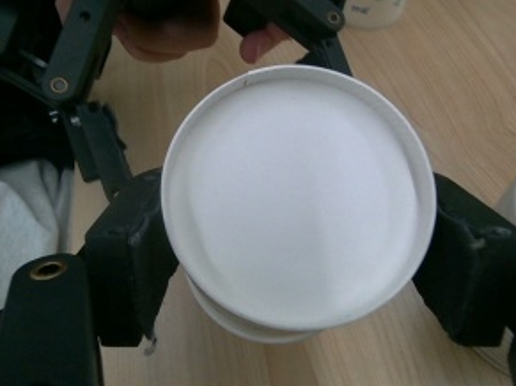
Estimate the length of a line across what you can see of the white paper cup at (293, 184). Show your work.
Real span: about 5.0 cm
Endpoints: (254, 71), (341, 322)
Span in pixels = sqrt((341 - 254)^2 + (322 - 71)^2) = 266 px
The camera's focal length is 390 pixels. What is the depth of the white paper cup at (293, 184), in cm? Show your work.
Depth = focal length * real span / span in pixels = 390 * 5.0 / 266 = 7.3 cm
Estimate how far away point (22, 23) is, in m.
0.124
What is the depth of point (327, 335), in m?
0.202
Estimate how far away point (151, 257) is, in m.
0.073
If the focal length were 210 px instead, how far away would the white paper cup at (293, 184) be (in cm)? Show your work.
Depth = focal length * real span / span in pixels = 210 * 5.0 / 266 = 3.9 cm
